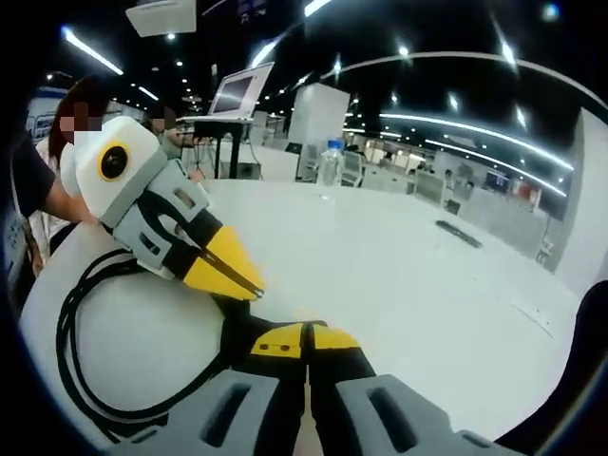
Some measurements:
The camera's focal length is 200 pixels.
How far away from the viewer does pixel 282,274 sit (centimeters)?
It's roughly 18.5 centimeters from the lens.

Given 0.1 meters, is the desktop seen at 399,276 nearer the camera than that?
Nope

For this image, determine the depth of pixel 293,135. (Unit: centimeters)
Roughly 460.9 centimeters from the viewpoint.

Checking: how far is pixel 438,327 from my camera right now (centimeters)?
The depth is 14.3 centimeters.

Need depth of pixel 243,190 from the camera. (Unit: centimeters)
I'd estimate 42.4 centimeters.

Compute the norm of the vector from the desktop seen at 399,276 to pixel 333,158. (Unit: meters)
Around 0.329 meters, point to point.

